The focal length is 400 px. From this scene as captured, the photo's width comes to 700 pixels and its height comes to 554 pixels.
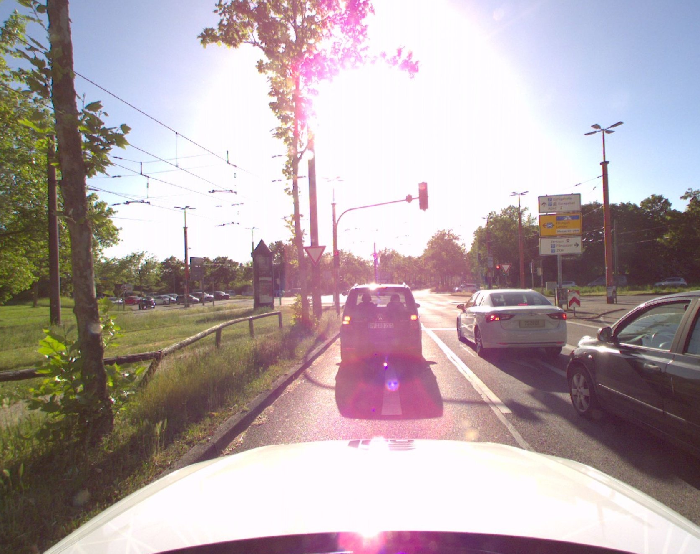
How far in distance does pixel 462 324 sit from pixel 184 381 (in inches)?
298

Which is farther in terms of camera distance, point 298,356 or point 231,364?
point 298,356

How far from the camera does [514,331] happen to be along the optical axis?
789 cm

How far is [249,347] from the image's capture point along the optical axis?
8408mm

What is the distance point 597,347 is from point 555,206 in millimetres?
19748

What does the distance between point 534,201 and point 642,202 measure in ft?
194

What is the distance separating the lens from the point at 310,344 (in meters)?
9.91

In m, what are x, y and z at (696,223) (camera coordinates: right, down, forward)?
(52.80, -8.06, 58.44)

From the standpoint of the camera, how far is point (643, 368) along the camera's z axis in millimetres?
3443

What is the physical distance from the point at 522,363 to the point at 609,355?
373cm

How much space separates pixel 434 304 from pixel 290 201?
2455 cm

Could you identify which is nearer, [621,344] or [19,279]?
[621,344]

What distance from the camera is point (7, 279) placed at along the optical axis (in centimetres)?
3466

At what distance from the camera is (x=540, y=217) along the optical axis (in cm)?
2172

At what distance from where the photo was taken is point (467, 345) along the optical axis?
33.9ft

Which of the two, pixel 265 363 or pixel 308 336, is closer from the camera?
pixel 265 363

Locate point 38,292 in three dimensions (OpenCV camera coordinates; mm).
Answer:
(-42026, 2141, 57775)

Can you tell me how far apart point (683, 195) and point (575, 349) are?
251ft

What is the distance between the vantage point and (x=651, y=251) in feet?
183

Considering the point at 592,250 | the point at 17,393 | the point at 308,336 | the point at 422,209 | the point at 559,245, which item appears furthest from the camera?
the point at 592,250

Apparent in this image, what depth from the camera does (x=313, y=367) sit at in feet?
26.2

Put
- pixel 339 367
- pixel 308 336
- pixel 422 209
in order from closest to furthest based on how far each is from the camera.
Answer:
pixel 339 367, pixel 308 336, pixel 422 209

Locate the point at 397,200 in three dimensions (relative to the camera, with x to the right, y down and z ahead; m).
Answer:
(2.12, -3.25, 17.52)
